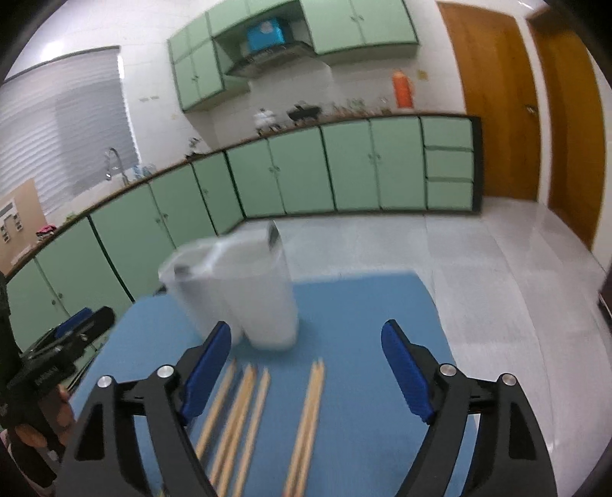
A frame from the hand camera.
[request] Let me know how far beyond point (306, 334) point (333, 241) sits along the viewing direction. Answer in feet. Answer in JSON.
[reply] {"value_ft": 4.1}
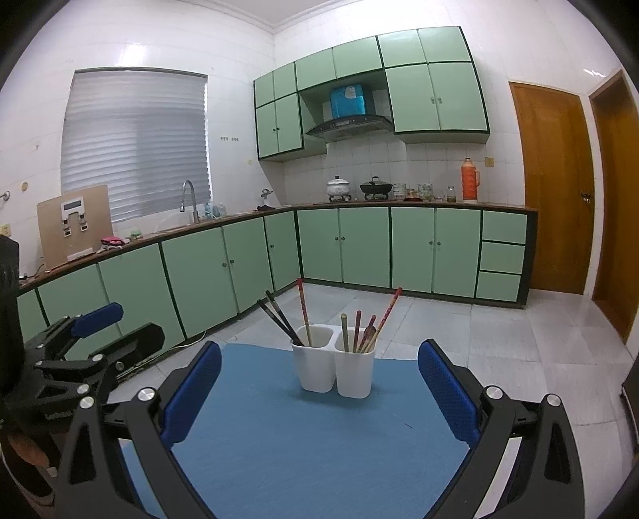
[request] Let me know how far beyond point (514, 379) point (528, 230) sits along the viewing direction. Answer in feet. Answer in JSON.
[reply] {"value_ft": 1.3}
